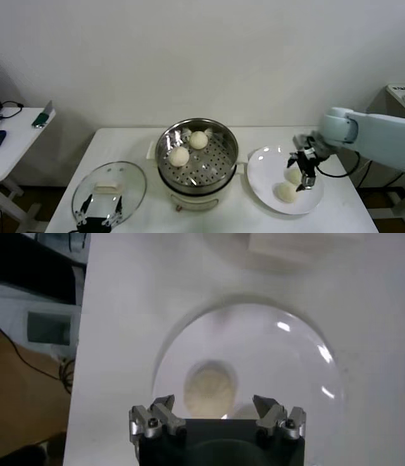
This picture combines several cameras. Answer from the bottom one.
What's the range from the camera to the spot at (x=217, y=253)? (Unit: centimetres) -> From the lens, the spot at (x=217, y=253) is about 37.0 cm away.
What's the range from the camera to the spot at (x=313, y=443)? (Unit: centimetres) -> From the lens, the spot at (x=313, y=443) is about 35.9 cm away.
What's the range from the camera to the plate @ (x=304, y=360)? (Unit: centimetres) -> From the lens, the plate @ (x=304, y=360) is about 36.4 cm away.
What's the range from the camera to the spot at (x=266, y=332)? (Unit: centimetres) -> From the lens, the spot at (x=266, y=332) is about 35.9 cm away.
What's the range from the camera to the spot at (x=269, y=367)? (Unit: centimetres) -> From the lens, the spot at (x=269, y=367) is about 36.3 cm away.
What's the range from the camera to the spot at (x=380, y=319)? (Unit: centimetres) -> From the lens, the spot at (x=380, y=319) is about 38.3 cm away.
